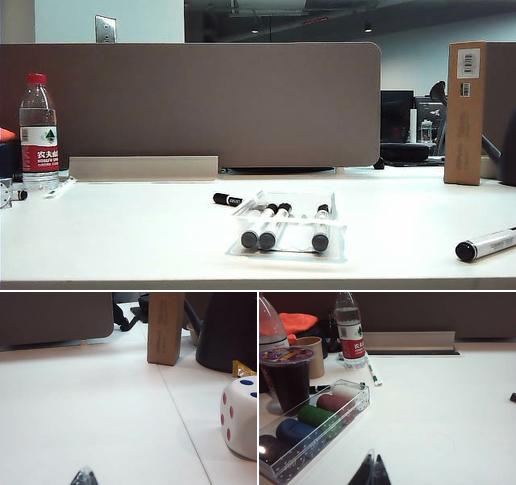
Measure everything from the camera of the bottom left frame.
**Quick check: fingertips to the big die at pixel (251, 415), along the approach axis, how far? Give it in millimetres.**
153 millimetres

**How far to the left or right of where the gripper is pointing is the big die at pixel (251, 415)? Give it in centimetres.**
Right: 17 centimetres

